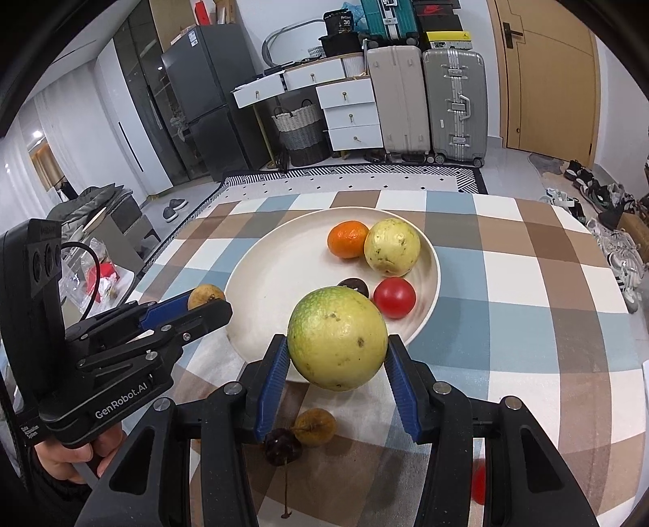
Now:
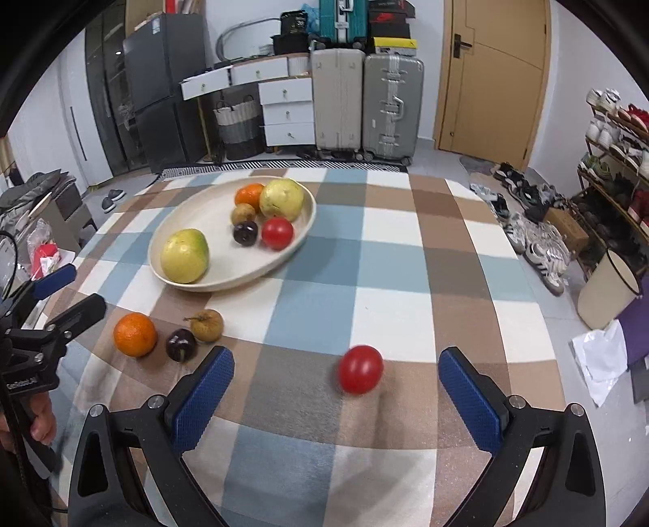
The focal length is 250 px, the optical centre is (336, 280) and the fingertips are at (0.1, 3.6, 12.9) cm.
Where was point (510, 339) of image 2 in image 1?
[617, 416]
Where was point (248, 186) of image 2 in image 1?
[343, 224]
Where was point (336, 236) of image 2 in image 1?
[459, 295]
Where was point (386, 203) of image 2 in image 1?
[503, 243]
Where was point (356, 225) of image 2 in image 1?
[478, 276]
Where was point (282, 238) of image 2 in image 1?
[402, 306]
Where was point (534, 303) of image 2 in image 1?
[639, 369]
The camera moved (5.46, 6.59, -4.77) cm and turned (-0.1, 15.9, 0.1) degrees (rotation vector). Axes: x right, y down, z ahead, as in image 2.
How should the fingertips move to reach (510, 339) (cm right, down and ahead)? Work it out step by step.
Match in image 1: (617, 416)
Lens distortion: too large to triangulate
Estimated depth ≈ 19.3 cm
Right of the camera ≈ 16.9 cm
Down from the camera ≈ 5.7 cm
From the fingertips = (right, down, depth) - fingertips = (16.9, 5.7, 19.3) - (0.1, 3.6, 12.9) = (16.8, 2.1, 6.4) cm
Between the fingers? no
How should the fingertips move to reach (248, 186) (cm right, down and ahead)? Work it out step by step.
Match in image 1: (343, 224)
Lens distortion: too large to triangulate
Estimated depth ≈ 29.8 cm
Right of the camera ≈ -11.7 cm
Down from the camera ≈ -12.5 cm
From the fingertips = (right, down, depth) - fingertips = (-11.7, -12.5, 29.8) - (0.1, 3.6, 12.9) = (-11.8, -16.1, 16.9) cm
Between the fingers? no
